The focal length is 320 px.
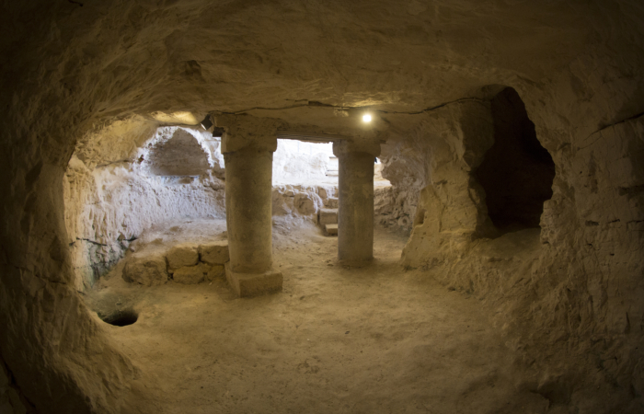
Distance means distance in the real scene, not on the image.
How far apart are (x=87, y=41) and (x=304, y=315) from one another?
3603mm

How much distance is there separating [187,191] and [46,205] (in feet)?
22.4

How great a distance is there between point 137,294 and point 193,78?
11.9ft

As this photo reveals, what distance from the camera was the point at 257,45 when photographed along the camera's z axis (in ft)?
9.32

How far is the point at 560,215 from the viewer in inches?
128

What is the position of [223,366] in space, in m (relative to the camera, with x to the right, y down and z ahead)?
(-0.99, 1.59, 3.20)

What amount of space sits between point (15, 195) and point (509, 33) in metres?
3.57

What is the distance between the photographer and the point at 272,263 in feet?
19.4

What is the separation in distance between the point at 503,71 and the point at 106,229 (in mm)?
6700

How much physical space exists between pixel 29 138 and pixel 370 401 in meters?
3.06

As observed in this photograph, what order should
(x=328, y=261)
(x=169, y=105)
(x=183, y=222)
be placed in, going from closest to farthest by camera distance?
(x=169, y=105)
(x=328, y=261)
(x=183, y=222)

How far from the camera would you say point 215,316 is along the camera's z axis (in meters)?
4.32

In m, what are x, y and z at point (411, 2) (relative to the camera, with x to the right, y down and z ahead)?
(0.63, -1.43, 2.24)

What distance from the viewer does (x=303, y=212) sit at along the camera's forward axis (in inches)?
371

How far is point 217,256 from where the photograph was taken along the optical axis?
5.69 metres

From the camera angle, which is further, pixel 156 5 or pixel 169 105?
pixel 169 105

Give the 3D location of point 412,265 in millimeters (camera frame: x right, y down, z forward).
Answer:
(1607, 1036, 5684)

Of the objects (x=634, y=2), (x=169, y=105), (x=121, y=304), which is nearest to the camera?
(x=634, y=2)

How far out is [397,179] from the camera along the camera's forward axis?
959 centimetres

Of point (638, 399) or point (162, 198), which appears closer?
point (638, 399)

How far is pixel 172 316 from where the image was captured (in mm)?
4305

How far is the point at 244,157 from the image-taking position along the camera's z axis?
4953mm

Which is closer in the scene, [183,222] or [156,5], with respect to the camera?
[156,5]
